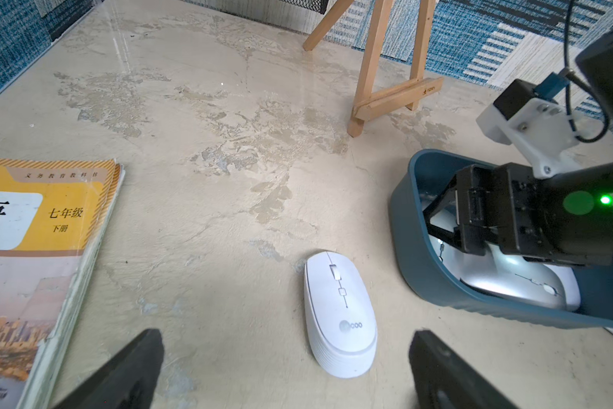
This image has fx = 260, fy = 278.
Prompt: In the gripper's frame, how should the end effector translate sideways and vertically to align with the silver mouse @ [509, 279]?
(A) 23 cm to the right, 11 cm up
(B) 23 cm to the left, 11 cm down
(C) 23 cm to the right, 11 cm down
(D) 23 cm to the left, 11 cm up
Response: (C) 23 cm to the right, 11 cm down

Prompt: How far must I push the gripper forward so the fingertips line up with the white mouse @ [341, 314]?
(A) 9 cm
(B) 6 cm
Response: (A) 9 cm

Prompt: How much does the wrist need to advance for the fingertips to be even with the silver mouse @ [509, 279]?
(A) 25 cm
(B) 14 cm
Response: (B) 14 cm

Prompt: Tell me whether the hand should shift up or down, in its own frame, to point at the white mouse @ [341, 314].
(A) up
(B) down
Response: (B) down

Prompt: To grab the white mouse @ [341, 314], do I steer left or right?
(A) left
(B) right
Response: (B) right

